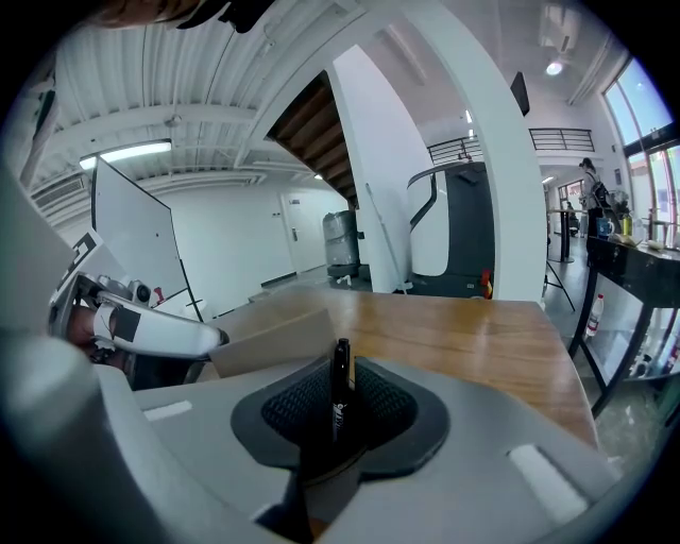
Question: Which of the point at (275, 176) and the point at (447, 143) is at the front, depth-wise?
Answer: The point at (275, 176)

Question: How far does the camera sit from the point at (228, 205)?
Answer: About 262 cm

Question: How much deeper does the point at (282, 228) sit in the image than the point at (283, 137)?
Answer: About 157 cm

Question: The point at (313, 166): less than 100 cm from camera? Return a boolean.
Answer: False

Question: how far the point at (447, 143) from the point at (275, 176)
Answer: About 568 cm

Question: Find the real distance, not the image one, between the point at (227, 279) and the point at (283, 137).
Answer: About 261 cm

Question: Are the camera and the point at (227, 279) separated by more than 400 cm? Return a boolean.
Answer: False

